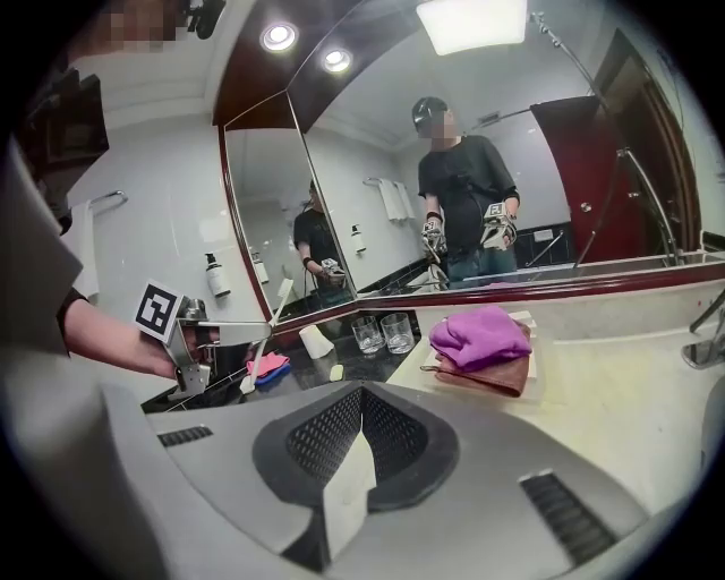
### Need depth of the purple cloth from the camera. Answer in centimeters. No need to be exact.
23 cm.

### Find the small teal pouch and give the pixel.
Not in the image.

